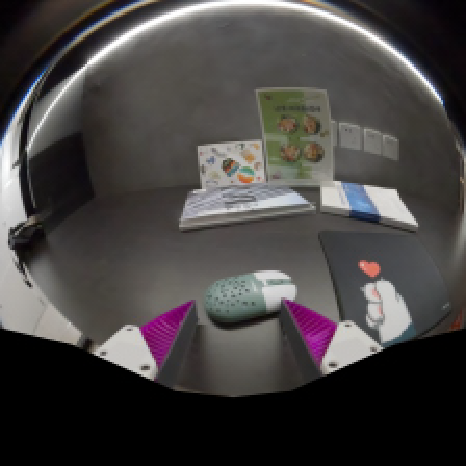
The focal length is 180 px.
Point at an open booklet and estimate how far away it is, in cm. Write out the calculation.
Position in the image: (242, 204)
Edges: (183, 211), (299, 194)
Span in the image = sqrt((299 - 183)**2 + (211 - 194)**2) = 117 px
Physical span ~ 30.0 cm
Depth = focal length * physical span / span in the image = 180 * 30.0 / 117 = 46.2 cm
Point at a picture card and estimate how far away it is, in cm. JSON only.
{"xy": [229, 163], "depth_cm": 55.4}
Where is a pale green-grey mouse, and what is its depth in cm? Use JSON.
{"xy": [248, 298], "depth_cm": 17.5}
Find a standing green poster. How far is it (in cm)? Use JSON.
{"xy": [294, 138], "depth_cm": 44.9}
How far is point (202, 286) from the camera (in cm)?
23.8
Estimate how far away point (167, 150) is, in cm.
60.0
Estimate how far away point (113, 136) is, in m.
0.585
